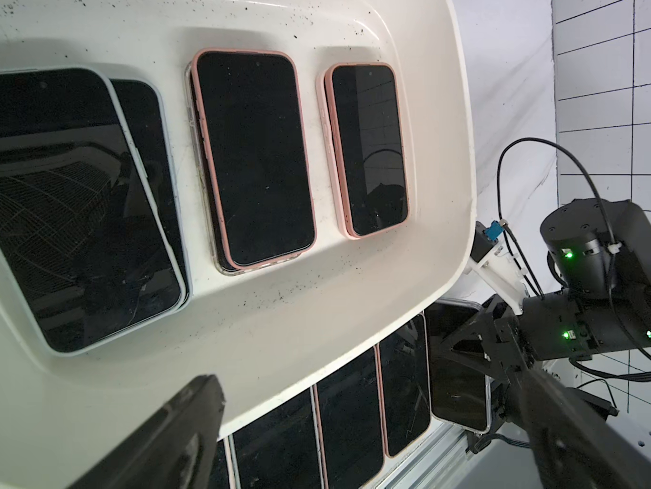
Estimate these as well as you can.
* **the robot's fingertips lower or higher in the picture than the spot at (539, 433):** higher
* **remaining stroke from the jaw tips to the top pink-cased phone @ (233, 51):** 18.3 centimeters
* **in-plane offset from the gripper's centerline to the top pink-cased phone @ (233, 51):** left 8.8 centimeters and up 7.6 centimeters
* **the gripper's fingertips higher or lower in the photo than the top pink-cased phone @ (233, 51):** lower
